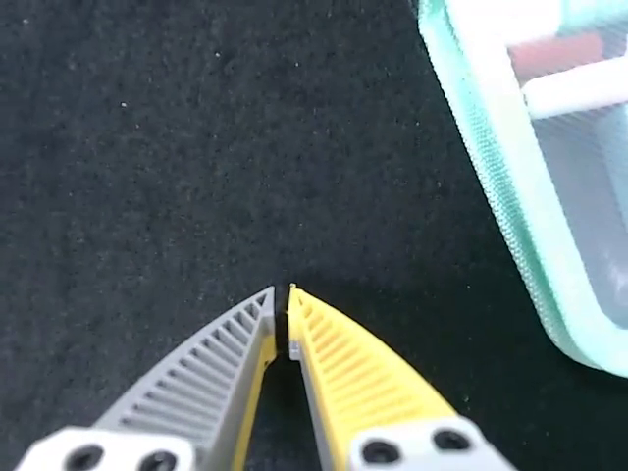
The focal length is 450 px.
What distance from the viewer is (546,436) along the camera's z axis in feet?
0.432

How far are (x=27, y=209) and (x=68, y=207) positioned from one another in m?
0.012

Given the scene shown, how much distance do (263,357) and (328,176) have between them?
5.7cm

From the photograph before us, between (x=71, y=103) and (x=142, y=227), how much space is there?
44mm

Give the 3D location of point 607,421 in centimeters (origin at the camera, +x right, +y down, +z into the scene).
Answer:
(9.1, 5.7, 13.2)

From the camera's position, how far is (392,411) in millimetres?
82

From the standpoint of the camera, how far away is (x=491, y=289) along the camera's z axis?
13.4 cm

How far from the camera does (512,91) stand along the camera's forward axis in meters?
0.124

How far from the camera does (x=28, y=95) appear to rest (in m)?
0.137

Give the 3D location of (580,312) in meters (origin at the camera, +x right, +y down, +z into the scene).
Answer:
(0.072, 0.022, 0.117)

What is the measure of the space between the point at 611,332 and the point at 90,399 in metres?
0.146

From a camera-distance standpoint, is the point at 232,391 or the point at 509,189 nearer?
the point at 232,391

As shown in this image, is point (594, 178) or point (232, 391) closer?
point (232, 391)

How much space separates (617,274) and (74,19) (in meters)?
0.184

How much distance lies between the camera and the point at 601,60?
138 mm

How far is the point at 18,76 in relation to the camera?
0.137 metres

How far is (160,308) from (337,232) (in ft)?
0.189

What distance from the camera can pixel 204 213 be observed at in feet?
0.444

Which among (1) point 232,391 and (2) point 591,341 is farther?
(2) point 591,341

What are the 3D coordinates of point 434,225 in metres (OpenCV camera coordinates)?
(0.040, -0.001, 0.136)

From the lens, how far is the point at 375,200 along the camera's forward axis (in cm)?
13.6
